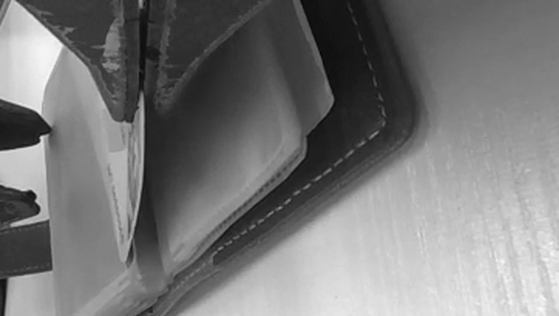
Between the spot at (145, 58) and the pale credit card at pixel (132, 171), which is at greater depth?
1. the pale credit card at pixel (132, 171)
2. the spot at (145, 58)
1
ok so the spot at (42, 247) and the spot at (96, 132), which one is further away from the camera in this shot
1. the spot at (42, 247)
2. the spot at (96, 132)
1
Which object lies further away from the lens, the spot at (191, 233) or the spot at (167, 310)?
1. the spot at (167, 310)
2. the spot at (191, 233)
1
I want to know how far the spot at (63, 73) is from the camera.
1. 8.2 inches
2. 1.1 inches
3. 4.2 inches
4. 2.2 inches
1
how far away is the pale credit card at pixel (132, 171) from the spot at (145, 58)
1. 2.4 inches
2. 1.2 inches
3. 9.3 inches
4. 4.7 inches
1
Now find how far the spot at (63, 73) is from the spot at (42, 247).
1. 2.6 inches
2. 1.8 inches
1
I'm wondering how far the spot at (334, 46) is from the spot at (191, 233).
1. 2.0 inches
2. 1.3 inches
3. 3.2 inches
1
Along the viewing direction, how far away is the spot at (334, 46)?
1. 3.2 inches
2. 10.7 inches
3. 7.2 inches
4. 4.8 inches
4
